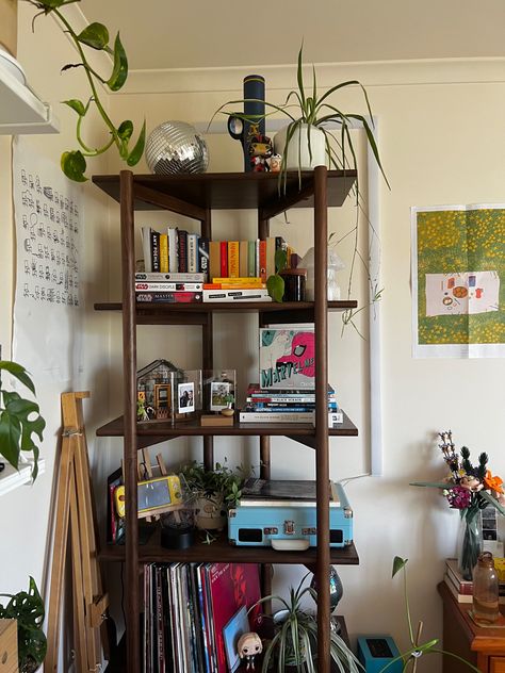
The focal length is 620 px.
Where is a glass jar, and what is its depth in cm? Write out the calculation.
Location: (485, 590)
Opposite edges: (485, 552), (486, 623)
Size in the image = √((486 − 485)² + (623 − 552)²) = 71 px
Real size ≈ 21.3 cm
Depth = focal length × real size ÷ size in the image = 620 × 21.3 ÷ 71 = 186.0 cm
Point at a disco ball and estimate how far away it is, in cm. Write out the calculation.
Location: (176, 149)
Opposite edges: (146, 145), (208, 154)
Size in the image = √((208 − 146)² + (154 − 145)²) = 63 px
Real size ≈ 18.2 cm
Depth = focal length × real size ÷ size in the image = 620 × 18.2 ÷ 63 = 179.1 cm
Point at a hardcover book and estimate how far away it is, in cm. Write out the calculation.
Location: (287, 359)
Opposite edges: (284, 329), (290, 388)
Size in the image = √((290 − 284)² + (388 − 329)²) = 59 px
Real size ≈ 17.6 cm
Depth = focal length × real size ÷ size in the image = 620 × 17.6 ÷ 59 = 184.9 cm
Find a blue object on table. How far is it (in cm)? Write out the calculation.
Location: (249, 110)
Opposite edges: (245, 171), (257, 75)
Size in the image = √((257 − 245)² + (171 − 75)²) = 97 px
Real size ≈ 28.7 cm
Depth = focal length × real size ÷ size in the image = 620 × 28.7 ÷ 97 = 183.4 cm
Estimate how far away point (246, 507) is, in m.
1.83
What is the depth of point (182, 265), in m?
1.88
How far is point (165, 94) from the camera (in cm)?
217.2
